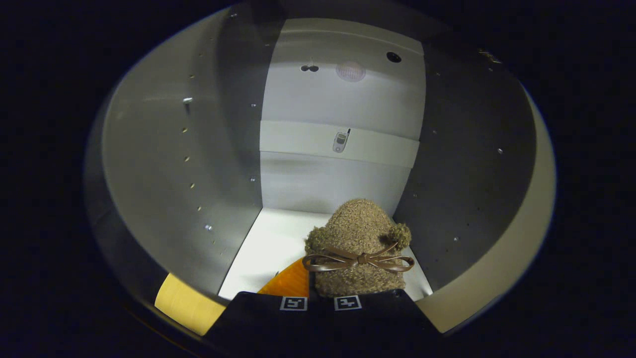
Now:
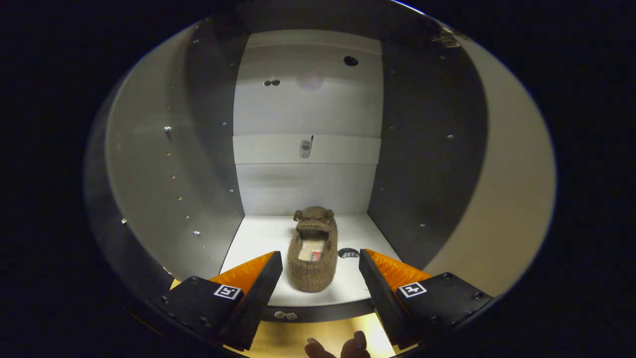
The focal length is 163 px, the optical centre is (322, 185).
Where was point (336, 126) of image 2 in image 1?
[376, 122]
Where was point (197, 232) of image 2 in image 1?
[208, 227]
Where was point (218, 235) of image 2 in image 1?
[231, 230]
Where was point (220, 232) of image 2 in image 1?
[233, 226]
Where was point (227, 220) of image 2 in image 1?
[243, 212]
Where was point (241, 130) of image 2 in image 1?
[270, 114]
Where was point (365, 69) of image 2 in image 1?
[408, 68]
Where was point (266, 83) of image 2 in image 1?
[303, 68]
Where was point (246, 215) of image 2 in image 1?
[264, 207]
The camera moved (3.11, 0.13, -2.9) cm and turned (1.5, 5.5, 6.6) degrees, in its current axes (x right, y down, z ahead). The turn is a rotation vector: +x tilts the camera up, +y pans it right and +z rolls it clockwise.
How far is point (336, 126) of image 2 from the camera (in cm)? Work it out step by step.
In image 1: (376, 122)
Lens distortion: too large to triangulate
Depth ≈ 33.3 cm
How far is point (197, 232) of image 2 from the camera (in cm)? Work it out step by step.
In image 1: (208, 227)
Lens distortion: too large to triangulate
Depth ≈ 16.8 cm
